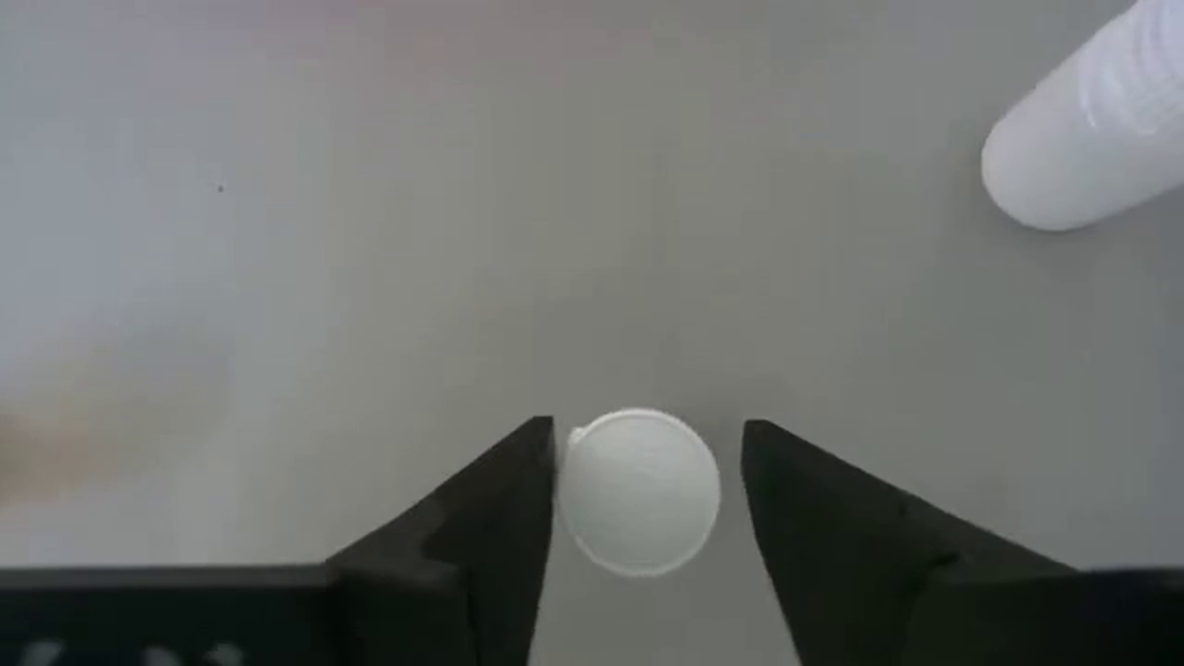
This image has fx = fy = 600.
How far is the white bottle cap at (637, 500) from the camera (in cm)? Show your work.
True size: about 2.9 cm
Edge pixels: (632, 578), (644, 410)
Apparent size = sqrt((644 - 632)^2 + (578 - 410)^2) = 168 px
Distance from the camera = focal length * true size / apparent size = 600 * 2.9 / 168 = 10.4 cm
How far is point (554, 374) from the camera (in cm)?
15.8
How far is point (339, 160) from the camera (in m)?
0.172
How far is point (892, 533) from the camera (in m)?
0.064
